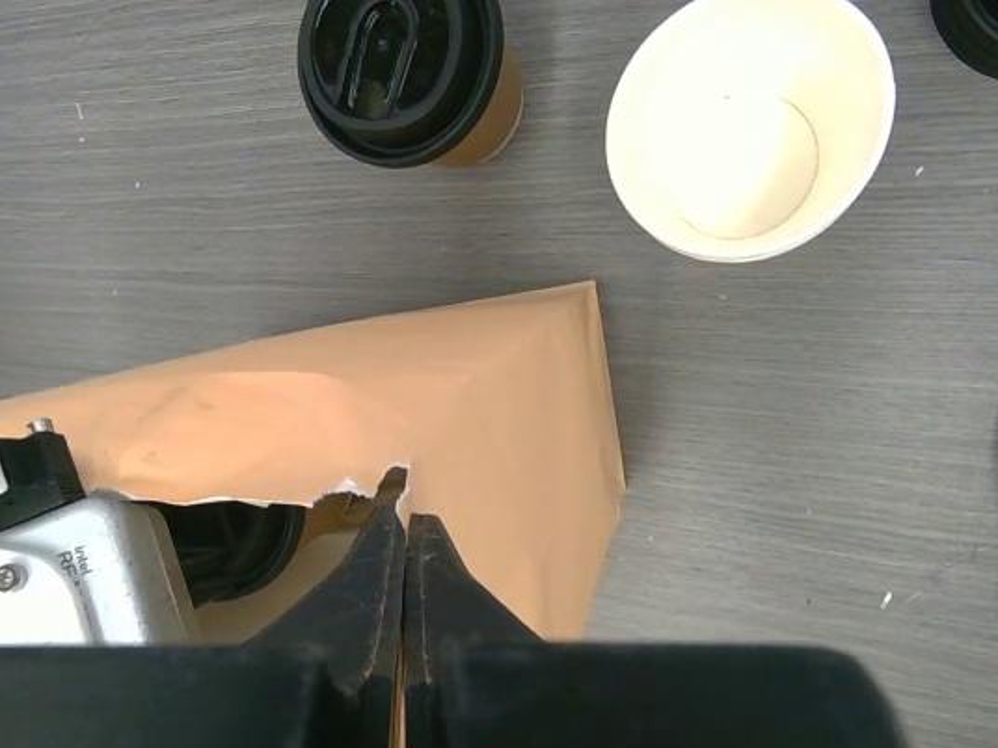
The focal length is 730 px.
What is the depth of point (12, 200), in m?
0.516
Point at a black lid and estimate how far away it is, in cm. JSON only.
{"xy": [399, 73], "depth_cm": 28.2}
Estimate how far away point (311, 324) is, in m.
0.439
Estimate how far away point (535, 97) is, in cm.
36.6
